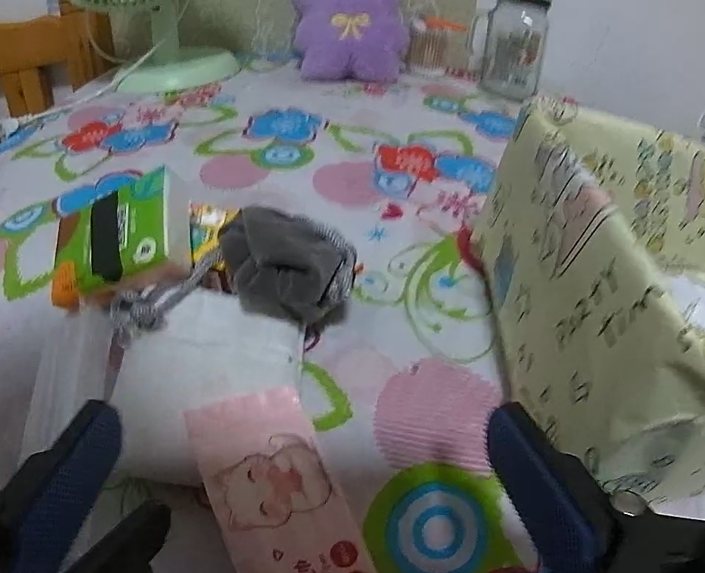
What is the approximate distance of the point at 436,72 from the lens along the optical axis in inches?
22.00

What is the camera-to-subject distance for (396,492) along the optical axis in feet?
0.502

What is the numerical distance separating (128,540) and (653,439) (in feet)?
0.438

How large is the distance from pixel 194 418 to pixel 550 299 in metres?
0.127

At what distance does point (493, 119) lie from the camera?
45.0 cm

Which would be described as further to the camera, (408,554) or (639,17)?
(639,17)

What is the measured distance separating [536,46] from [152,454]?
22.12 inches

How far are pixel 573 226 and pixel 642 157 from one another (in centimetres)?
11.3

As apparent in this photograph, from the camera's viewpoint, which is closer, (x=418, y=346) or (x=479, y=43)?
(x=418, y=346)

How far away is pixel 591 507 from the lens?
0.069m

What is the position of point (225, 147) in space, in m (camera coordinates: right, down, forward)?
(-0.104, -0.116, 0.354)

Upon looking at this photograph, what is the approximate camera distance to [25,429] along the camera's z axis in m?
0.141

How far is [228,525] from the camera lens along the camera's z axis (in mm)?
118

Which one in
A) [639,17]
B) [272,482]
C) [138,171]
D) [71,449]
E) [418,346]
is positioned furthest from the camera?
[639,17]

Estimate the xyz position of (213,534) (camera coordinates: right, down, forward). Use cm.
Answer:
(-4.6, 8.6, 13.4)

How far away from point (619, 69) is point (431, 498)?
0.747m

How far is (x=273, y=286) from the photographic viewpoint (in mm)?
174

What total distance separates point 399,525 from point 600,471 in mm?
71

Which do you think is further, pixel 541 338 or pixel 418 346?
pixel 418 346

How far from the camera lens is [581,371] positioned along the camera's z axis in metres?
0.122

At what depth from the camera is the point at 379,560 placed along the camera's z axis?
13.3 cm

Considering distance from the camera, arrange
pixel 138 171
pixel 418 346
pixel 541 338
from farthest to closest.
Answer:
pixel 138 171 > pixel 418 346 > pixel 541 338

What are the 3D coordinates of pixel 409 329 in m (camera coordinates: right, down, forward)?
(0.027, 0.020, 0.215)
